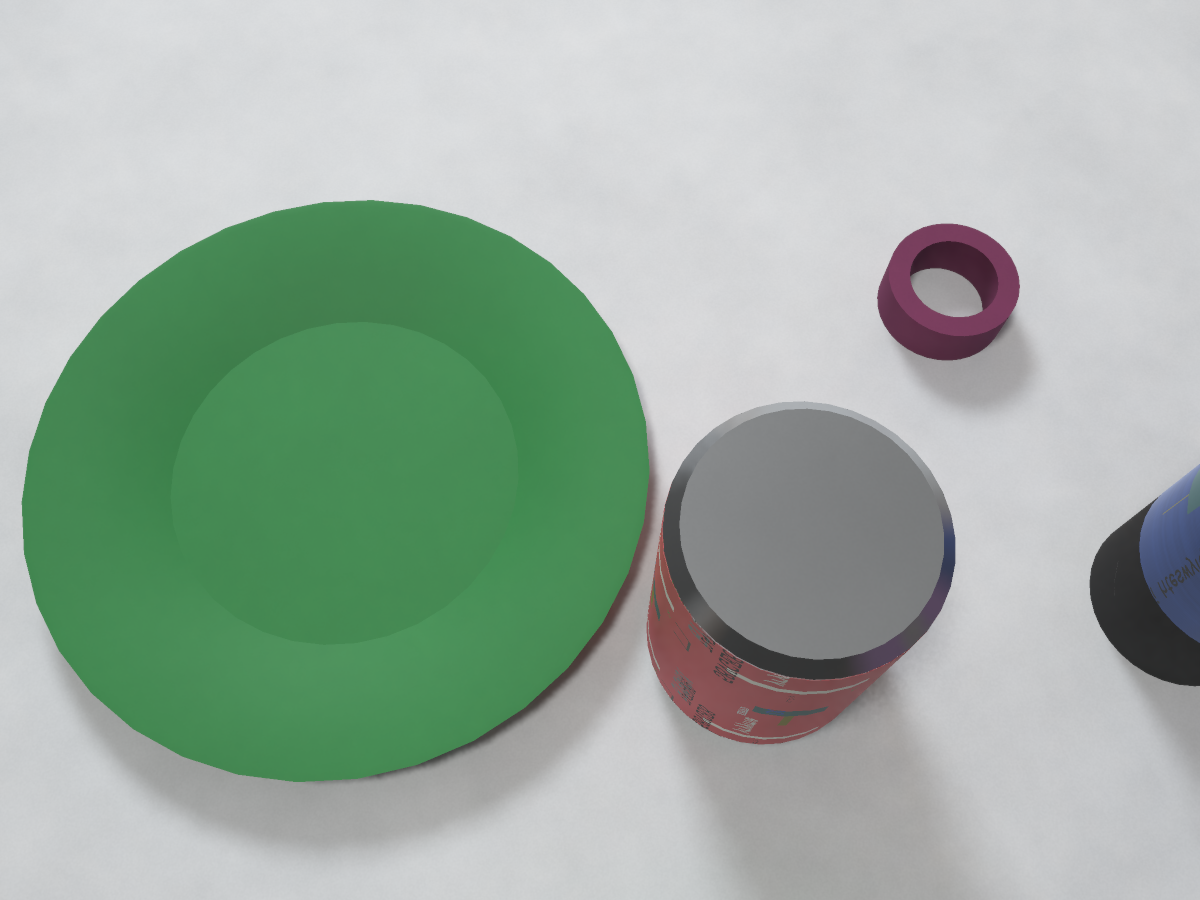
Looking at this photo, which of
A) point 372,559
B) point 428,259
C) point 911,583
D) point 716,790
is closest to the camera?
point 911,583

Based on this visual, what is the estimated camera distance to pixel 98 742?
378mm

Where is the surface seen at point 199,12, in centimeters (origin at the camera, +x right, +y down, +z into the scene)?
(-17.0, -18.6, 49.6)

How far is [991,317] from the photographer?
1.371ft

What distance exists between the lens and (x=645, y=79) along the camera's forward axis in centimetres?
48.2

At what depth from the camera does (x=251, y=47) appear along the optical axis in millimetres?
488

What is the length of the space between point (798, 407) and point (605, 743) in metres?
0.139

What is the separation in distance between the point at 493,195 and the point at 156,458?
0.162m

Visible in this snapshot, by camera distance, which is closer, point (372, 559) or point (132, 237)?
point (372, 559)

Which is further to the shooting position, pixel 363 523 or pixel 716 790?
pixel 363 523

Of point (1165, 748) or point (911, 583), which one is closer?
point (911, 583)

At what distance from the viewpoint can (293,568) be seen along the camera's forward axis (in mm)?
397

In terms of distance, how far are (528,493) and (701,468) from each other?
0.120 meters

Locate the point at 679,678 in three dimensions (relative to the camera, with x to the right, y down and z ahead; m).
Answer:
(0.024, 0.068, 0.346)

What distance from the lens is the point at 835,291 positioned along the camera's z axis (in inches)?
17.47

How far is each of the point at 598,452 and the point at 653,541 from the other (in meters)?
0.036

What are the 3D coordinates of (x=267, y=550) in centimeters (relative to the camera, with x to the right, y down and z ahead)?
(-11.4, 3.4, 39.9)

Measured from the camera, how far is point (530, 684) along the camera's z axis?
37.0 cm

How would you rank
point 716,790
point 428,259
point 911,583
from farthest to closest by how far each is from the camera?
point 428,259, point 716,790, point 911,583

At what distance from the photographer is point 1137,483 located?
1.358ft

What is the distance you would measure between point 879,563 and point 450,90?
11.49 inches

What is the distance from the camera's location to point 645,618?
394mm

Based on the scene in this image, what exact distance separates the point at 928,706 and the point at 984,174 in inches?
8.48
